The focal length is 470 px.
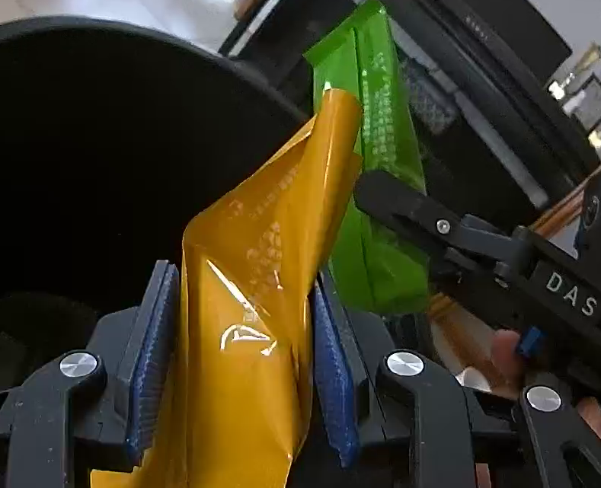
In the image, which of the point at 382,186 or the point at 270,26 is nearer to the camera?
the point at 382,186

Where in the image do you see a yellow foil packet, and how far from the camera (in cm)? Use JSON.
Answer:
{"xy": [254, 341], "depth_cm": 11.2}

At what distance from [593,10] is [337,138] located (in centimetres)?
220.6

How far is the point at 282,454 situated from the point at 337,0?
2021mm

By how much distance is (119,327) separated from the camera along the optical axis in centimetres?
9.6

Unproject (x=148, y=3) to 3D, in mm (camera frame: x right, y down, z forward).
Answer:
(-644, -1029, 1778)

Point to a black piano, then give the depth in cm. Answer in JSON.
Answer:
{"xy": [444, 36], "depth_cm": 140.8}

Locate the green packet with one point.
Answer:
(385, 119)

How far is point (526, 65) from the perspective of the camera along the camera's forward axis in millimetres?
1595

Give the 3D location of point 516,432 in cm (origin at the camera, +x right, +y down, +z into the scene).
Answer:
(3.9, 3.5, 7.4)

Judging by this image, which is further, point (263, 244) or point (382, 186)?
point (382, 186)

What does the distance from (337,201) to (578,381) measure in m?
0.119

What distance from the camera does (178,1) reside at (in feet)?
6.432

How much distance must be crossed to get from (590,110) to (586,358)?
206.5 centimetres

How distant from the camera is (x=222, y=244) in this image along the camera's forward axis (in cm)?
12.3

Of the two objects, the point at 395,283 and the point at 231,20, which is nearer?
the point at 395,283

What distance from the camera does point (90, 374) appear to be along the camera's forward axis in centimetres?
7.7

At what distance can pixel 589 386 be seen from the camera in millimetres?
149

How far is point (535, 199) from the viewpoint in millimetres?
1637

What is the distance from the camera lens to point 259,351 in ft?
0.364
